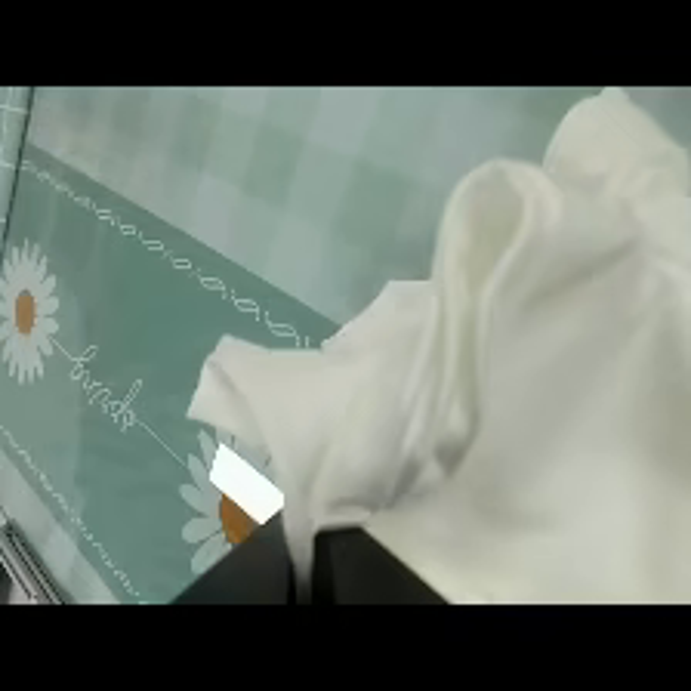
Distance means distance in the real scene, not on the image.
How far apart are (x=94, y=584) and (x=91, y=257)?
26.2cm

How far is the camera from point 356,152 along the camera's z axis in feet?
1.178

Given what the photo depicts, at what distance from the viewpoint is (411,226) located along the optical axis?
13.23 inches

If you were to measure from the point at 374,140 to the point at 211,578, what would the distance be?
0.268 m

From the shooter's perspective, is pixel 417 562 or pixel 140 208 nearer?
pixel 417 562

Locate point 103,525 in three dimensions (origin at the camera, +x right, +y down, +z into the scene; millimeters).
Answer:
(-155, 112, 556)

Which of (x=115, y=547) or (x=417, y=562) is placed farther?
(x=115, y=547)

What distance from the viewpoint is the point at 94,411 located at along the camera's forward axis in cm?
55.9

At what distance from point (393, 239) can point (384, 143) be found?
48 mm

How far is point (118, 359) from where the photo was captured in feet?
1.736

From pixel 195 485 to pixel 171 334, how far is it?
10.3 cm

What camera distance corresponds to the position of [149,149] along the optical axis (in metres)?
0.492

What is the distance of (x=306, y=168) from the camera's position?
0.384 metres

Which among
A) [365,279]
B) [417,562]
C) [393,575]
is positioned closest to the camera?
[393,575]

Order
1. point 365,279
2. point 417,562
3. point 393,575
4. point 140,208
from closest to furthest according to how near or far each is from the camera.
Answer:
point 393,575, point 417,562, point 365,279, point 140,208

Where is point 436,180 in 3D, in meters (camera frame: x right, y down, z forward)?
(0.063, -0.094, 0.325)

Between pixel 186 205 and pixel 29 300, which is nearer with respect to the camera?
pixel 186 205

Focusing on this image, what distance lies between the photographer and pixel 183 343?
470 millimetres

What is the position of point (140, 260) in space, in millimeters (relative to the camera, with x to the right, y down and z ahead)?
(-114, -88, 505)

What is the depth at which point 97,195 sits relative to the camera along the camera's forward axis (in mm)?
545

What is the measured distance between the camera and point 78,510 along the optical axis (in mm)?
585

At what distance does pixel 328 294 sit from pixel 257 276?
5.9 cm

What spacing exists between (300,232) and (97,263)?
0.737ft
